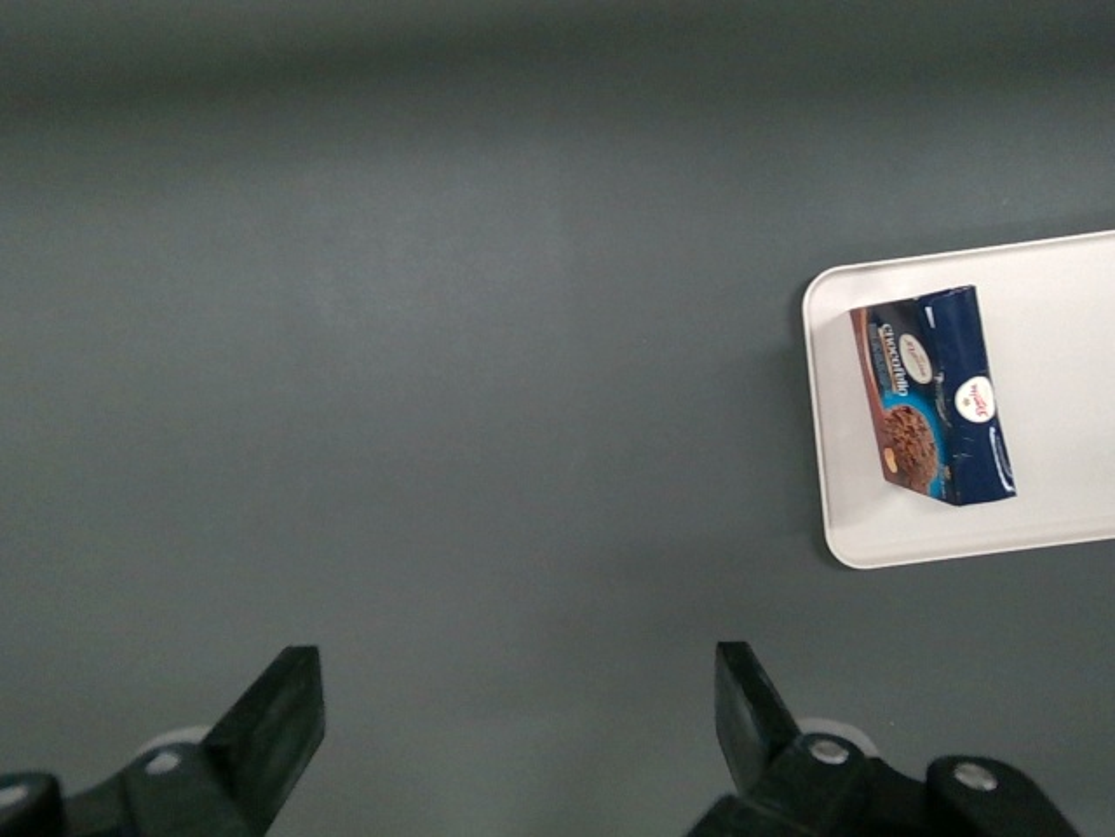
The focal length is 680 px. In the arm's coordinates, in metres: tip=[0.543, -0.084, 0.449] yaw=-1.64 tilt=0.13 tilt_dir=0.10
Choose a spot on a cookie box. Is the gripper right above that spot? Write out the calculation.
Cookie box: at (934, 394)
Where the gripper would land: (556, 470)
Error right in the image ≈ 0.263 m
Error up in the image ≈ 0.058 m
Image right, in the arm's axes = (cos(yaw), sin(yaw)) = (cos(-1.64), sin(-1.64)) = (-0.069, -0.998)
Image up, in the arm's axes = (-sin(yaw), cos(yaw)) = (0.998, -0.069)
Move = error right × image right + error up × image up = 0.263 × (-0.069, -0.998) + 0.058 × (0.998, -0.069) = (0.040, -0.266) m
New position = tip + move = (0.543, -0.084) + (0.040, -0.266) = (0.583, -0.350) m
Distance to move = √(0.040² + (-0.266)²) = 0.269 m
Lined up (within 0.02 m)? 0.269 ≥ 0.02, so no
